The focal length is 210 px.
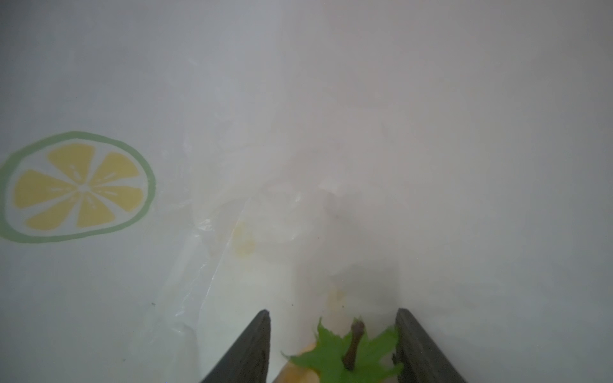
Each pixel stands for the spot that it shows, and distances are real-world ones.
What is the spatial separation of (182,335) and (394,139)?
157 mm

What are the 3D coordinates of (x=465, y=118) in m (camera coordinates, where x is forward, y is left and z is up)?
(0.103, -0.071, 0.033)

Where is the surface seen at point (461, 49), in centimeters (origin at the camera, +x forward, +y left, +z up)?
(10.9, -7.4, 6.8)

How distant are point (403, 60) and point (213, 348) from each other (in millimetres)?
181

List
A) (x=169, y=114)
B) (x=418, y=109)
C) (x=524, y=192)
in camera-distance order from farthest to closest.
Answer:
(x=169, y=114)
(x=418, y=109)
(x=524, y=192)

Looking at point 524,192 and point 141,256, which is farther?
point 141,256

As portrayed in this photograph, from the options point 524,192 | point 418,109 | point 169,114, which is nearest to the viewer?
point 524,192

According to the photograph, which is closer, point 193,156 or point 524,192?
point 524,192

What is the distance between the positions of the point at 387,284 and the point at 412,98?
0.297 feet

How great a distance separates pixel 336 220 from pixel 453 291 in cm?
5.9

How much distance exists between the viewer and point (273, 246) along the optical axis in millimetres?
119

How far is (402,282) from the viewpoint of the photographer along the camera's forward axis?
101mm

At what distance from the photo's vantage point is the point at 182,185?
0.137 metres

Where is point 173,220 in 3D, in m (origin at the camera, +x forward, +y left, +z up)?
(0.135, 0.090, -0.017)

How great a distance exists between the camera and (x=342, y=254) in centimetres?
11.2

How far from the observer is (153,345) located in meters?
0.124

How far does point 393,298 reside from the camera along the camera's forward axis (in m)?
0.101

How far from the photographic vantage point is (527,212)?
86mm

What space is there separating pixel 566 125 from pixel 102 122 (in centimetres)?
24.6

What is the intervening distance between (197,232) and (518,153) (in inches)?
6.66

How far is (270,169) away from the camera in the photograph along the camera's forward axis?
128mm

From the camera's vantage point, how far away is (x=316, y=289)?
4.39 inches
